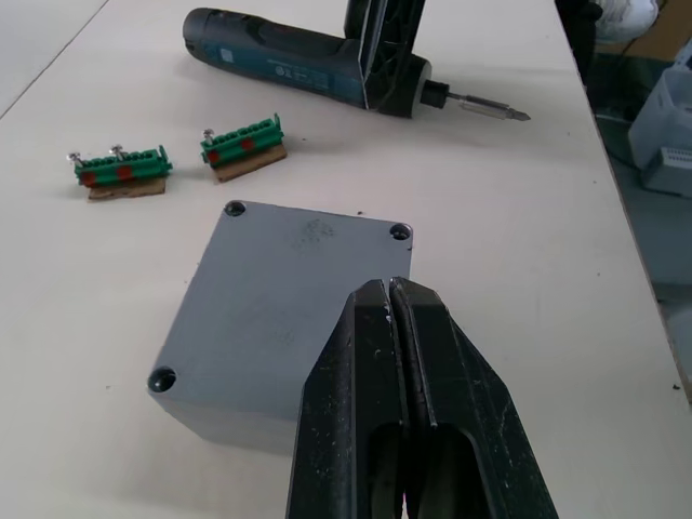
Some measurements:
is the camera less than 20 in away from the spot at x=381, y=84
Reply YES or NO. YES
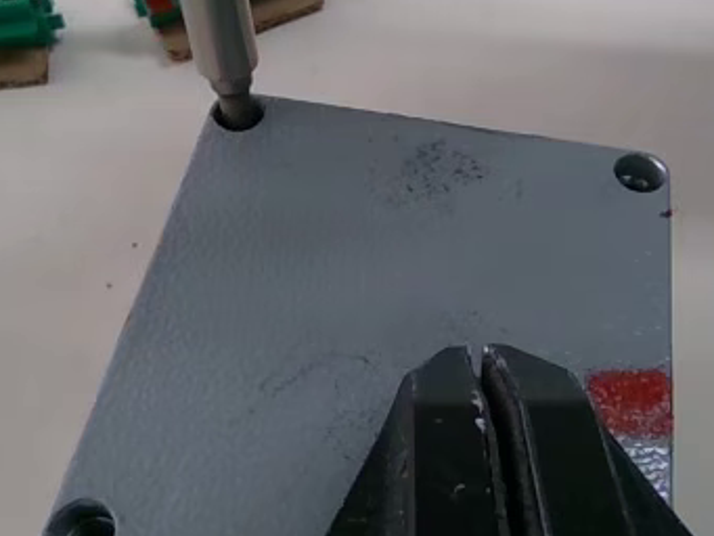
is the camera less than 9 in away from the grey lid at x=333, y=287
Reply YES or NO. YES
